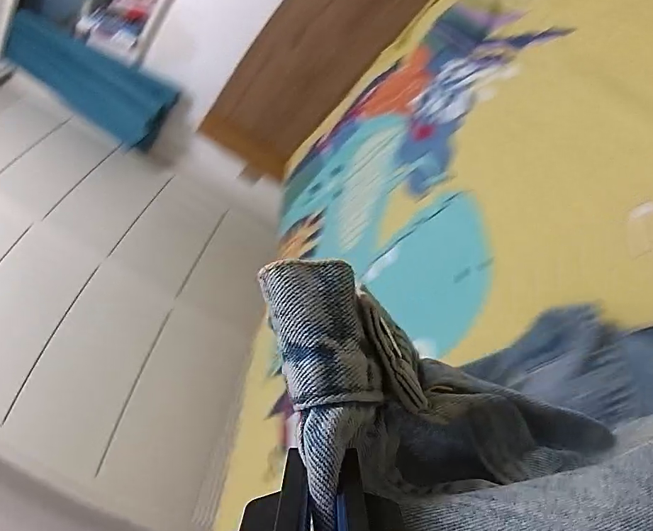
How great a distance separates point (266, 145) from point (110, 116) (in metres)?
0.694

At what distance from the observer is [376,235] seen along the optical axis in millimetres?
845

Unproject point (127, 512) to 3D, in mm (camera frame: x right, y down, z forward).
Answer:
(-528, 622, 925)

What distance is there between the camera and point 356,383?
0.103 m

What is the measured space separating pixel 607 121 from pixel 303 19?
1.220 meters

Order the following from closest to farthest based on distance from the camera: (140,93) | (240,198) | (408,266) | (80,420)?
(408,266) < (80,420) < (140,93) < (240,198)

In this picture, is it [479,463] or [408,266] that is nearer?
[479,463]

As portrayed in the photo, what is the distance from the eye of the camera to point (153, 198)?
1.682 meters

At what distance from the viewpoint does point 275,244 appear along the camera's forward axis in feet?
6.263

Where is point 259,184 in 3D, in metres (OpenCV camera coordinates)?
(-0.293, -0.361, 1.901)

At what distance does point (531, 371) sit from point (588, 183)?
8.80 inches

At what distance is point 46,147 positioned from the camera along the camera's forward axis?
5.002 ft

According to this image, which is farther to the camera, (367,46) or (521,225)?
(367,46)

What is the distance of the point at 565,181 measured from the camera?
44.6 centimetres

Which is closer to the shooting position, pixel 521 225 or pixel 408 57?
pixel 521 225

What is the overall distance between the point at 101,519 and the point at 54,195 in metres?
1.143

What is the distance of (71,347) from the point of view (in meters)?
1.121

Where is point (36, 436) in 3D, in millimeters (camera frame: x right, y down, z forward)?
(-769, 411, 903)

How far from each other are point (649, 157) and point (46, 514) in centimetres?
185.6

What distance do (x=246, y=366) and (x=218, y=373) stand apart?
11.5cm

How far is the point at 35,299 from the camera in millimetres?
1134

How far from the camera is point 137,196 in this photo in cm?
164.1

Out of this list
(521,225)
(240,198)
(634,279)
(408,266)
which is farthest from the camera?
(240,198)
